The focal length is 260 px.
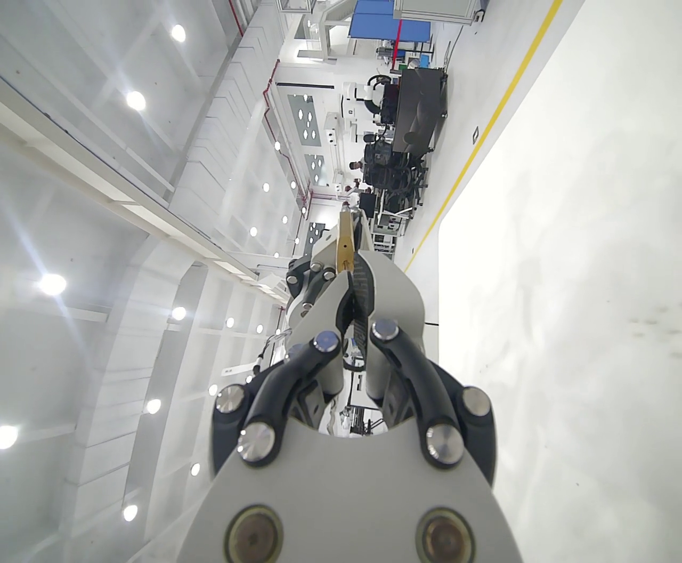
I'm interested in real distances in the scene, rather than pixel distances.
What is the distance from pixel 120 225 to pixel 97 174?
2.753 ft

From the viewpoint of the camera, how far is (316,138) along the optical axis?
19.349 feet

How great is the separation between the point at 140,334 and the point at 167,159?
2249 mm

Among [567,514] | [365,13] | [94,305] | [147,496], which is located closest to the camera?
[567,514]

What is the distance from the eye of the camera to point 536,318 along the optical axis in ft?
0.91

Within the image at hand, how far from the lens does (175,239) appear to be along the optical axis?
125.53 inches

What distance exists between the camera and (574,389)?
8.41 inches

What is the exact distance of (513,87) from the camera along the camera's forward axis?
1.68m

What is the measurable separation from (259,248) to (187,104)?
9.339 ft

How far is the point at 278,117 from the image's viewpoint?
5.49 meters

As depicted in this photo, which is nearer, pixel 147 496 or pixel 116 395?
pixel 116 395

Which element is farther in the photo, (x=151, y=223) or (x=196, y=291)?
(x=196, y=291)

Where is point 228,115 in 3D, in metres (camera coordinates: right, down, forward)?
(-1.791, -2.342, 3.829)

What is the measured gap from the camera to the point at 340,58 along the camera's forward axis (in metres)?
4.95

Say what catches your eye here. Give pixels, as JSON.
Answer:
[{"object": "small metal key", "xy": [346, 263]}]

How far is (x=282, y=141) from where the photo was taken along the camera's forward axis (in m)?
5.85

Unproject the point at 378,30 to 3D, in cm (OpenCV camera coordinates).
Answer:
(62.8, -448.5, 465.0)

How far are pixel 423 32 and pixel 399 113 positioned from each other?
108.69 inches
